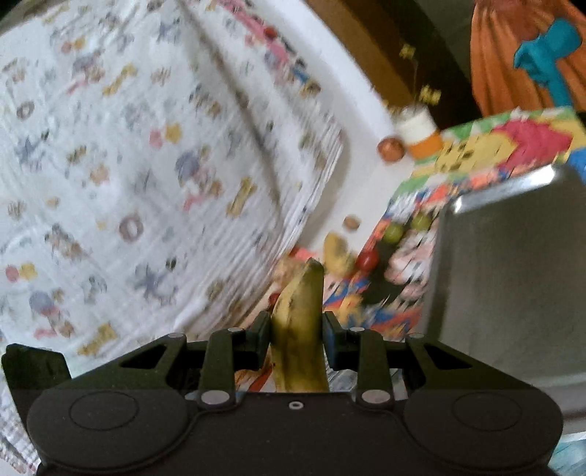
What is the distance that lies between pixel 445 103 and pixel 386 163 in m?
0.305

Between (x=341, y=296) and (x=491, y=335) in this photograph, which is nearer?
(x=491, y=335)

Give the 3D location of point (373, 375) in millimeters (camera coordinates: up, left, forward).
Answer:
(-33, -21, 66)

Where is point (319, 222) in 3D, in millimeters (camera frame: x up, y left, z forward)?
(59, -47, 533)

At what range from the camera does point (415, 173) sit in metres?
0.482

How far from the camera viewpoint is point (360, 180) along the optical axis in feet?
1.957

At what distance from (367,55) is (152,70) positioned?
1.484ft

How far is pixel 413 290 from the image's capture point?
27.5cm

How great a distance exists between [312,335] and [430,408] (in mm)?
74

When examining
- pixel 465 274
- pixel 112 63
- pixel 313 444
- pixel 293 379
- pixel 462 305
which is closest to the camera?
pixel 313 444

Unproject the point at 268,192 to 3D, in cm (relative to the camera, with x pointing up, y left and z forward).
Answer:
(9.7, 4.4, 43.7)

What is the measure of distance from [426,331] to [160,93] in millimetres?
462

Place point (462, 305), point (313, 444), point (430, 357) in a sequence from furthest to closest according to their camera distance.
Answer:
point (462, 305) > point (430, 357) > point (313, 444)

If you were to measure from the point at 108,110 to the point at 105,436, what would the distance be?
429 mm

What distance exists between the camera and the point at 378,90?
0.539 meters

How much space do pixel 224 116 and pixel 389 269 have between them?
1.098 ft

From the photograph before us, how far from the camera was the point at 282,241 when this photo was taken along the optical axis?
18.12 inches

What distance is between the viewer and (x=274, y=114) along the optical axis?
456 millimetres

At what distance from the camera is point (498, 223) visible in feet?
0.800

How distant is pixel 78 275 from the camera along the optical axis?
0.929ft

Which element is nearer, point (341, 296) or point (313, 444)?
point (313, 444)

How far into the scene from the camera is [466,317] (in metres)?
0.202

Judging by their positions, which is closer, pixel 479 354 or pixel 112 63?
pixel 479 354
